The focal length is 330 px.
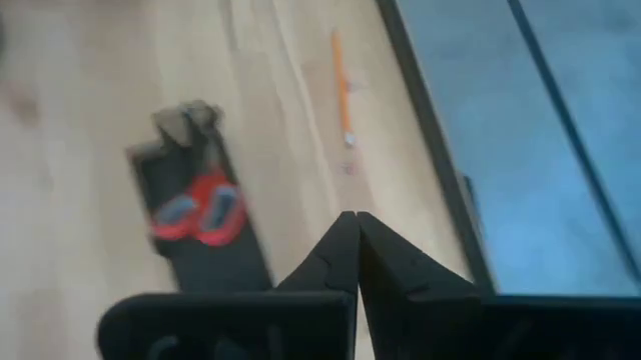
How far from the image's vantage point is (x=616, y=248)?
4.947 ft

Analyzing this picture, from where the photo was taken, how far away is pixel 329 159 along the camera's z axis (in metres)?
0.441

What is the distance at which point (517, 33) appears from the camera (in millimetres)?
1672

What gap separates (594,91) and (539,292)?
3.632 feet

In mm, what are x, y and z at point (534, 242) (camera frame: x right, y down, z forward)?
(962, 282, 1439)

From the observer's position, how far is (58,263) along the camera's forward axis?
1.184 ft

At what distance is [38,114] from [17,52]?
8.8cm

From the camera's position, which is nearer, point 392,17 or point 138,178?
point 138,178

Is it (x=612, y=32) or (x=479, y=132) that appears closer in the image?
(x=479, y=132)

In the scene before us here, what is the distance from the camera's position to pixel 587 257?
1471 millimetres

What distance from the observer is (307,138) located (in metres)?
0.442

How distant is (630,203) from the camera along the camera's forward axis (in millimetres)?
1572

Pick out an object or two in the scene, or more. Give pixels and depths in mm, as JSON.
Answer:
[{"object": "black organizer", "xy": [215, 268], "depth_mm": 384}, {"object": "yellowish pencil", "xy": [341, 86], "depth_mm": 465}, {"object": "red-handled scissors", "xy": [197, 212], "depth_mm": 276}]

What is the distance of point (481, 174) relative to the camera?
146.6 cm

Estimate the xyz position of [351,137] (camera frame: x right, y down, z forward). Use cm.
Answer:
(4.4, -5.9, 45.3)

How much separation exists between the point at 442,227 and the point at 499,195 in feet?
3.945

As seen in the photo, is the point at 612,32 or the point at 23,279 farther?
the point at 612,32

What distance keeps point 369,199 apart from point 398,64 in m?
0.215
